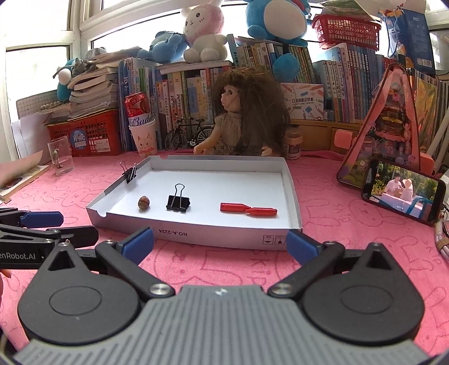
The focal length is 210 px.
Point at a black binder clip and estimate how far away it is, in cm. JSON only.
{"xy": [176, 203], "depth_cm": 32.0}
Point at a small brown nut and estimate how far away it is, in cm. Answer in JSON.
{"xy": [144, 202], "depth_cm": 31.6}
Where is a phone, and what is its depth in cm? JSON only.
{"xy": [389, 190], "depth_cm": 27.8}
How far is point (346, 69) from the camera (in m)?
0.44
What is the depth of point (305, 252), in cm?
10.0
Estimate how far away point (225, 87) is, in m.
0.45
